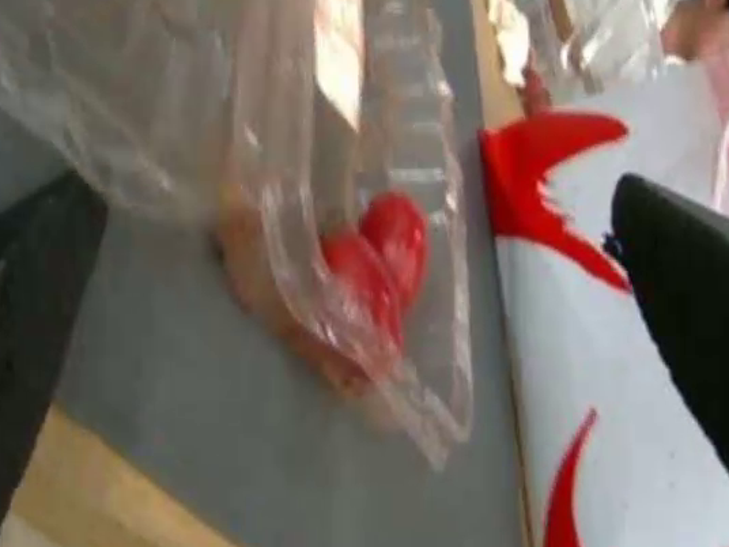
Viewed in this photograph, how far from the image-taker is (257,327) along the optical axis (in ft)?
0.54

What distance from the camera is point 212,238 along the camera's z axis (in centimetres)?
15.1

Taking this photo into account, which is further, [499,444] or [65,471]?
[499,444]

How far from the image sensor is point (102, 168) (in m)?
0.12

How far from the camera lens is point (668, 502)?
28.9 centimetres

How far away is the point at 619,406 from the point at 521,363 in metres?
0.06

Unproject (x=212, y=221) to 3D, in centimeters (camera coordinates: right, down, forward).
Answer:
(-3.5, -0.9, 14.8)

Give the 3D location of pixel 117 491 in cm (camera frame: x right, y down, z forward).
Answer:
(-4.4, 2.9, 11.6)

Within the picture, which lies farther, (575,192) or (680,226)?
(575,192)

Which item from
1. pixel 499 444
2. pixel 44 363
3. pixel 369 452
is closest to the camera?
pixel 44 363

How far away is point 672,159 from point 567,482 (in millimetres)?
134

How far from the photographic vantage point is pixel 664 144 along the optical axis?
35.7cm

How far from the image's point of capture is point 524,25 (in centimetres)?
63.7

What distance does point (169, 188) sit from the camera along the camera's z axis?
136mm

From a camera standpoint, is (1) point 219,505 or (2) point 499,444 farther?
(2) point 499,444

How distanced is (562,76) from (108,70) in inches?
24.37

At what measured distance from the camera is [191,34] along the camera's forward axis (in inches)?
5.82

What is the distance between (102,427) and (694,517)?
25.0cm

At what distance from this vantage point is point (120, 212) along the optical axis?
0.13m

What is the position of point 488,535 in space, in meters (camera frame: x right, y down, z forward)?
(0.051, 0.082, 0.290)

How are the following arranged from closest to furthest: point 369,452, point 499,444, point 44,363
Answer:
point 44,363 → point 369,452 → point 499,444

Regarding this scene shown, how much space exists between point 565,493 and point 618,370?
50 millimetres
